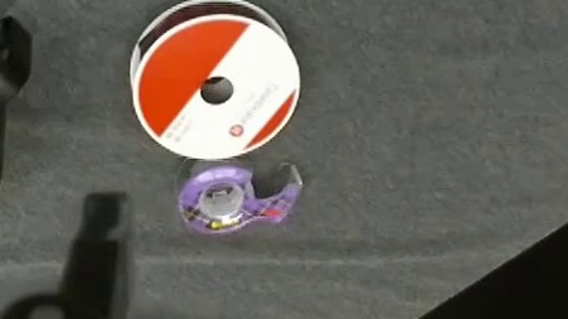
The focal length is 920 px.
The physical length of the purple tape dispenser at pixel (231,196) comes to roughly 3.1 inches.
